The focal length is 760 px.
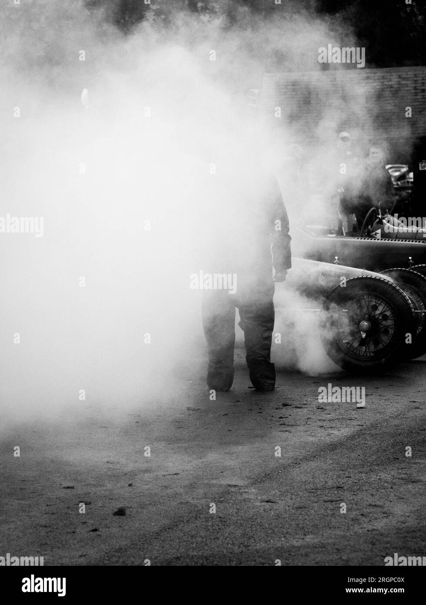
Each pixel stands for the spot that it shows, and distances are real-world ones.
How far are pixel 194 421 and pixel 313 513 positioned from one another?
1885mm

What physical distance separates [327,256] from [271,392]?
2270 mm

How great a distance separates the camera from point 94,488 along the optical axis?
12.1ft

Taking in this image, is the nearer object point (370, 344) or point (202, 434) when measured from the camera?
point (202, 434)

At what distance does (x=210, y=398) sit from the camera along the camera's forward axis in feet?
19.2

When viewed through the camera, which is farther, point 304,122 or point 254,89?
point 304,122

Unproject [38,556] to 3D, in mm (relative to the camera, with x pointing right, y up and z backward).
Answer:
(-657, -958, -2879)

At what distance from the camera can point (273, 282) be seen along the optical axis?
20.3 ft

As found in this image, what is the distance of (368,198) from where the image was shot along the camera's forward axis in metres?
9.28

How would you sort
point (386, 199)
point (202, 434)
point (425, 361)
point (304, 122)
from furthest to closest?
point (304, 122) > point (386, 199) > point (425, 361) > point (202, 434)

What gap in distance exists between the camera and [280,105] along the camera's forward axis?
1062 inches

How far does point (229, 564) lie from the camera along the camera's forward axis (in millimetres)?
2754

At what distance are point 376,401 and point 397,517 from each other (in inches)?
98.2

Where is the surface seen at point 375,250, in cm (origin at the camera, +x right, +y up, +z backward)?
(176, 56, -827)

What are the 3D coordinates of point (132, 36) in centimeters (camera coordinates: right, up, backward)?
(-69, 228, -655)

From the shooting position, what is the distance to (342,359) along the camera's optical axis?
6773 millimetres

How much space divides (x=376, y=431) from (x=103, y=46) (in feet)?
12.7

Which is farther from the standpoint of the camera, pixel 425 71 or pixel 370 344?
pixel 425 71

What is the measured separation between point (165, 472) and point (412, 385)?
3062 mm

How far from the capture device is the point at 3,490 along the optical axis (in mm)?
3660

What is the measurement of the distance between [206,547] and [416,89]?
89.3ft

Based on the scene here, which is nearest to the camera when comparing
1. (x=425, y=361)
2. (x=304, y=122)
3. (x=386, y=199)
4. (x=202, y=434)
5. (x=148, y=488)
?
(x=148, y=488)

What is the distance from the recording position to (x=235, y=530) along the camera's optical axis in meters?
3.08
